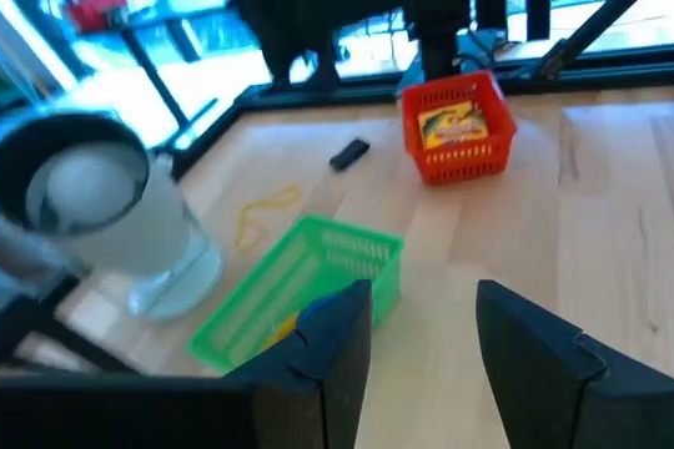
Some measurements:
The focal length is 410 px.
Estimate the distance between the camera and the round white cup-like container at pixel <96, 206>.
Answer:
12.5 inches.
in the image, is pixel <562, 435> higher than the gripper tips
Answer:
No.
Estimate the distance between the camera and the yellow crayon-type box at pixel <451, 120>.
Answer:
19.7 inches.
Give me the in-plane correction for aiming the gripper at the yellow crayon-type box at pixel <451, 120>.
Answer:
Right: 2.7 inches / up: 0.4 inches.
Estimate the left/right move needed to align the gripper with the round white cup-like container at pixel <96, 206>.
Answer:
Left: 9.4 inches.
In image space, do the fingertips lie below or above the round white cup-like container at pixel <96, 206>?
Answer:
Below.
